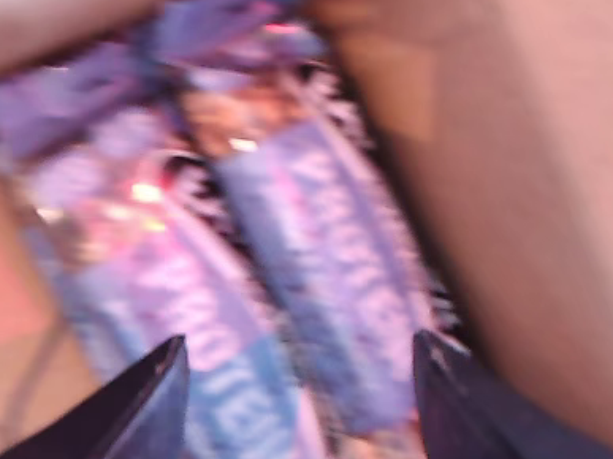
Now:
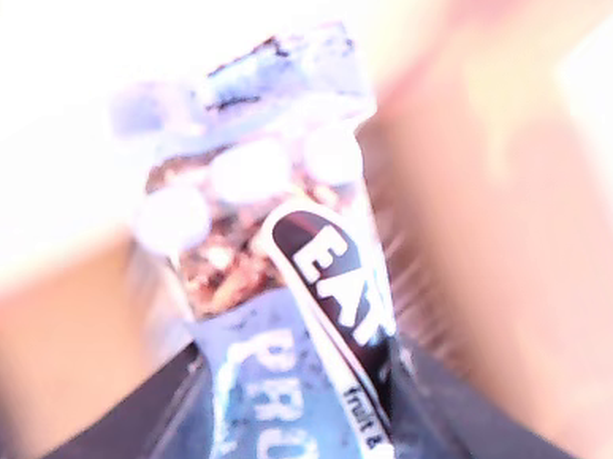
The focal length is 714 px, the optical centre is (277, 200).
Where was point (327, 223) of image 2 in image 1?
moved
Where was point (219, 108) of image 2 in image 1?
moved
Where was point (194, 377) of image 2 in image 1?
on the gripper
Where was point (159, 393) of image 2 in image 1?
on the gripper
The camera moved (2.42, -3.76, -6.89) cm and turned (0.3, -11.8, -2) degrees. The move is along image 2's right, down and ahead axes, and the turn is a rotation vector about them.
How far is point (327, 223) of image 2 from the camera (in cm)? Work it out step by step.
Match in image 1: it moved, so can't triangulate
Depth by eye ≈ 12.5 cm
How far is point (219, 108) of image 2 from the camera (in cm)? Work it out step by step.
Match in image 1: it moved, so can't triangulate
Depth by eye ≈ 13.4 cm
